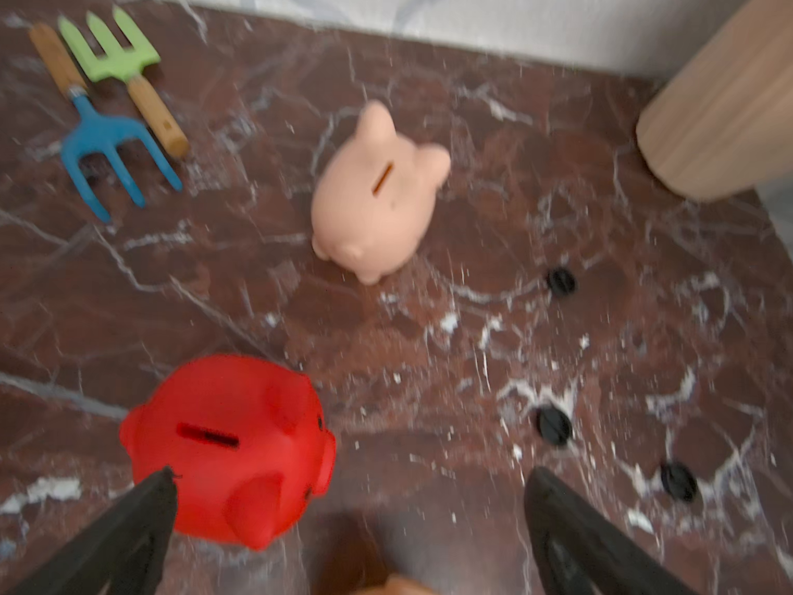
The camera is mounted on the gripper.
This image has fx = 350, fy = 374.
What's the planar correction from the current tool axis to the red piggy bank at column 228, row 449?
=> Left: 6.1 cm, then down: 6.1 cm.
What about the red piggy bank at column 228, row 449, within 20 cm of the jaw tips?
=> Yes.
